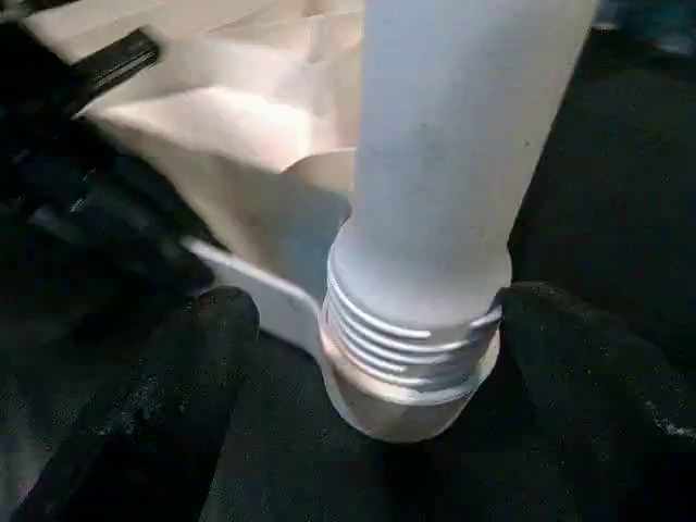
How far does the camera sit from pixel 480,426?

0.149m

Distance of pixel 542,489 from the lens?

0.135m

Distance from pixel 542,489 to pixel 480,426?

0.026m

